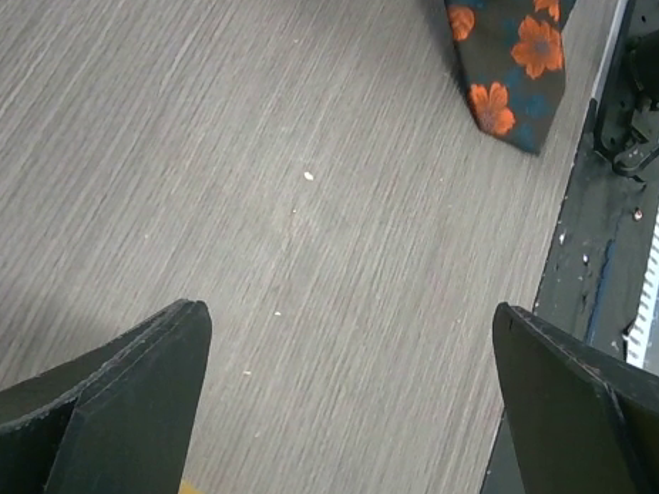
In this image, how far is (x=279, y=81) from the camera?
0.324m

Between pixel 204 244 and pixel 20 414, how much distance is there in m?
0.218

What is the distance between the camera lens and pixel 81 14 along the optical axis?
0.280 metres

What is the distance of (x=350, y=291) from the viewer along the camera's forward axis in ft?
1.069

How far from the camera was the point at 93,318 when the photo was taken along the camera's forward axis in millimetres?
263

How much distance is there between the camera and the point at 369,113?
349 millimetres

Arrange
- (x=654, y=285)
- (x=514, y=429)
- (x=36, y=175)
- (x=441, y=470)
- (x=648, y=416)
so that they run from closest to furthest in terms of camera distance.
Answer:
(x=648, y=416)
(x=514, y=429)
(x=36, y=175)
(x=441, y=470)
(x=654, y=285)

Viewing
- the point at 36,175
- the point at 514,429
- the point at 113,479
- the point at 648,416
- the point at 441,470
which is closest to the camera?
the point at 648,416

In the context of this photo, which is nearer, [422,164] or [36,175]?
[36,175]

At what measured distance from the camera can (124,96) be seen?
0.930 feet

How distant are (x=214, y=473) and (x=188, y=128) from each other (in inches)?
6.88

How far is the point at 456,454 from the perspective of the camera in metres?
0.343

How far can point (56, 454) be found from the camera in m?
0.076

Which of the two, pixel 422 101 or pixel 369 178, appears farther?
pixel 422 101

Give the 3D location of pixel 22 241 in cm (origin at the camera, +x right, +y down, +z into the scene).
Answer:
(-13.6, -0.3, 25.5)

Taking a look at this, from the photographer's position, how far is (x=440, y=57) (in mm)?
383

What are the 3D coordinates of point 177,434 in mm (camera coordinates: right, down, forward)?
(-33, 41, 124)

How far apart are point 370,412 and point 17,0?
27.5cm

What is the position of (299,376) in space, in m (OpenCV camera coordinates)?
(-0.016, 0.070, 0.305)

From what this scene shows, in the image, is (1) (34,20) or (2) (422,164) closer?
(1) (34,20)

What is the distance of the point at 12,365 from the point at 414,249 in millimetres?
222

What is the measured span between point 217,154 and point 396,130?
12.0cm
